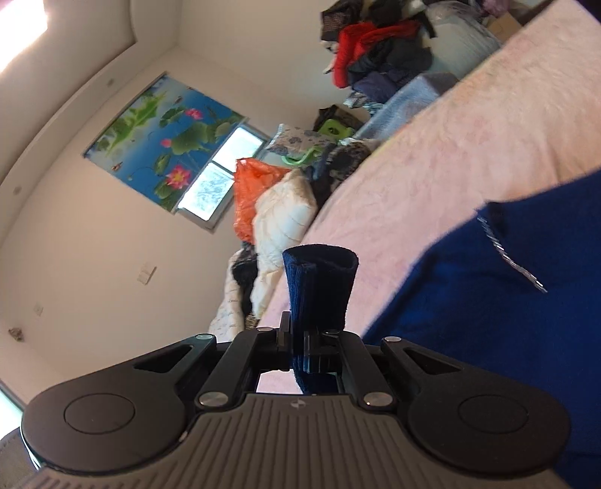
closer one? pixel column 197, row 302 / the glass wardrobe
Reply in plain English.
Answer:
I'd need a view that shows the glass wardrobe, and this one doesn't.
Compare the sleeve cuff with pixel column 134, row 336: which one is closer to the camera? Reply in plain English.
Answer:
It looks like the sleeve cuff is nearer.
